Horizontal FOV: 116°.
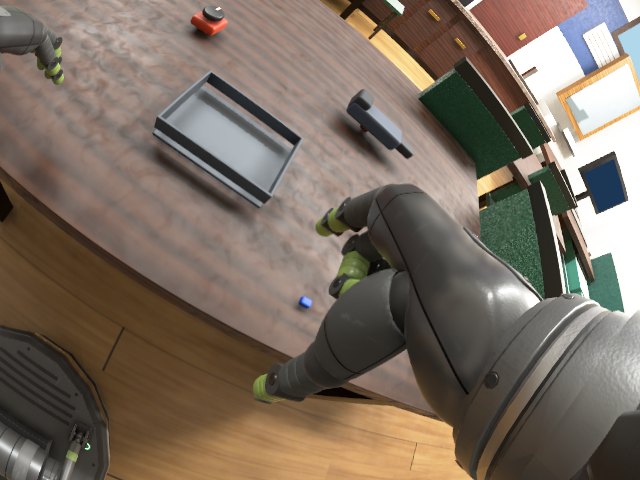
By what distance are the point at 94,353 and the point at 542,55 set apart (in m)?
5.82

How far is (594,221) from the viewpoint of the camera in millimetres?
3247

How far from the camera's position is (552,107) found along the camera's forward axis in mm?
3972

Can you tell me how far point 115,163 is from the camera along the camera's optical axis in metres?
0.32

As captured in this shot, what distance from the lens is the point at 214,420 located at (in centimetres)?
91.2

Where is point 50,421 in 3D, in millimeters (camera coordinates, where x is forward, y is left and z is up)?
(454, 626, -422)

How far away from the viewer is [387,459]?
1250 millimetres

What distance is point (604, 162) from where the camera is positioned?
2434 mm

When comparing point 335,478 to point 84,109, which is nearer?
point 84,109

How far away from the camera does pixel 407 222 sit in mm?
110

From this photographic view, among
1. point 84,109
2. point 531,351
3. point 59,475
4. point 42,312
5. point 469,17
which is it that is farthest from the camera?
point 469,17

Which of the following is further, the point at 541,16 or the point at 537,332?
the point at 541,16

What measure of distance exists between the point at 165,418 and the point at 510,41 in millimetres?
5542

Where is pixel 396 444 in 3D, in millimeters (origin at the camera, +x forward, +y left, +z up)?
(1312, -381, -1018)

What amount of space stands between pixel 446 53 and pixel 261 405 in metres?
3.90

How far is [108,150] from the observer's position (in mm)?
314

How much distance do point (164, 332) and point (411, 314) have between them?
40.88 inches

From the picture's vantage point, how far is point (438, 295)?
0.264 ft

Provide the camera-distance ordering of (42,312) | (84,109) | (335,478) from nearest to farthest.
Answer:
(84,109) < (42,312) < (335,478)

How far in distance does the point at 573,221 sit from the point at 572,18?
316.9cm

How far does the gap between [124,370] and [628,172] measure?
572.0cm

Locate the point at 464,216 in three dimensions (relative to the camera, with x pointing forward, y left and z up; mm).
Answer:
(805, -398, 65)

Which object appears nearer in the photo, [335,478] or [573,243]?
[335,478]
